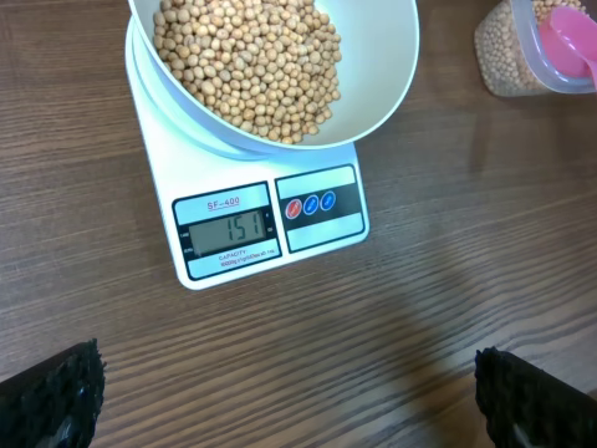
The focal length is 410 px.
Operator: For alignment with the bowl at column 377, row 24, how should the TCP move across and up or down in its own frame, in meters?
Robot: Right: 0.052 m, up: 0.074 m
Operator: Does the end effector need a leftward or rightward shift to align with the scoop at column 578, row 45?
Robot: Right
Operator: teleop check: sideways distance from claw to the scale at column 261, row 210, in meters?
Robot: Left: 0.027 m
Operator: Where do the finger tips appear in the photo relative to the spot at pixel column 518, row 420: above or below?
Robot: Above
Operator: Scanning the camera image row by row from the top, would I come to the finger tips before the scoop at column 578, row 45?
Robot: No
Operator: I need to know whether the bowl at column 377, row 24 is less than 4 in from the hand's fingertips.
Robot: No
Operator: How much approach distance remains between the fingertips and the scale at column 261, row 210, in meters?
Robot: 0.190 m
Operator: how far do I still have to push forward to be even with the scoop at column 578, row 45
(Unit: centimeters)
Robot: 33.2 cm
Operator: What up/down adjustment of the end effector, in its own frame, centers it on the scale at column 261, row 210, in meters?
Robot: Down: 0.045 m
